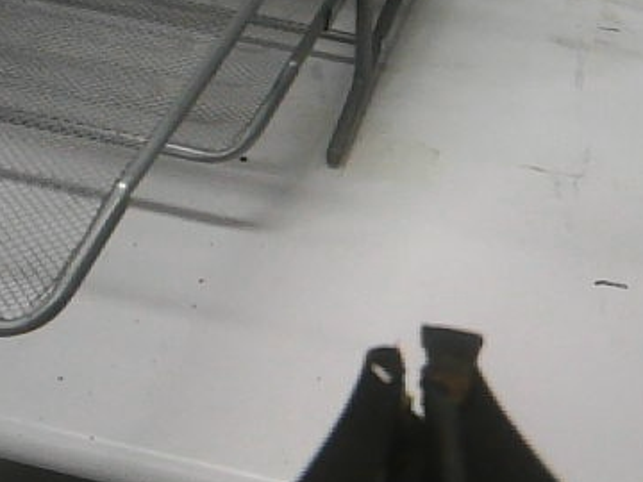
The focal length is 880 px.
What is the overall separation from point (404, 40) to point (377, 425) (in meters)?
0.474

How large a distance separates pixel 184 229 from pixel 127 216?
0.030 meters

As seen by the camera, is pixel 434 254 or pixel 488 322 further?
pixel 434 254

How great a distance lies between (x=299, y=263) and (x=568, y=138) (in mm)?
170

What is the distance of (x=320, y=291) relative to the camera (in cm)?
41.0

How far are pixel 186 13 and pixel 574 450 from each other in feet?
1.140

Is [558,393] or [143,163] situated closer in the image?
[143,163]

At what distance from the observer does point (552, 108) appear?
0.492 metres

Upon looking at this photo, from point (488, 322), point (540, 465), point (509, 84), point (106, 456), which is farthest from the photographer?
point (509, 84)

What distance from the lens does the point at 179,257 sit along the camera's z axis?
0.427 metres

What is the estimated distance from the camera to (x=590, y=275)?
1.344ft

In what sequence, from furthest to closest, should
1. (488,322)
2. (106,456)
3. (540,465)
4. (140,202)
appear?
(140,202), (488,322), (106,456), (540,465)

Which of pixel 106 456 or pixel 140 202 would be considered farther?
pixel 140 202

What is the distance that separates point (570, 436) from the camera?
14.00 inches

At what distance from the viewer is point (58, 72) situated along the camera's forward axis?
0.508 m

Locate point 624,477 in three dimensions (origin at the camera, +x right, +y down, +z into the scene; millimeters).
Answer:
(118, 92, 343)

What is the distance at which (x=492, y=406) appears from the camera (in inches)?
3.64

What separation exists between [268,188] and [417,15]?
18.0 cm

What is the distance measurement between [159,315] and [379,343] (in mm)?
99

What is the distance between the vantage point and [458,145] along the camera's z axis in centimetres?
47.4

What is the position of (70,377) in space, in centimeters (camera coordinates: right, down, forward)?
(-10.3, 5.6, 38.5)

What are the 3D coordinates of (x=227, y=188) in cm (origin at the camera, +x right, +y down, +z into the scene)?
(-4.8, -2.7, 45.7)

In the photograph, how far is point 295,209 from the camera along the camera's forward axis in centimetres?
44.5
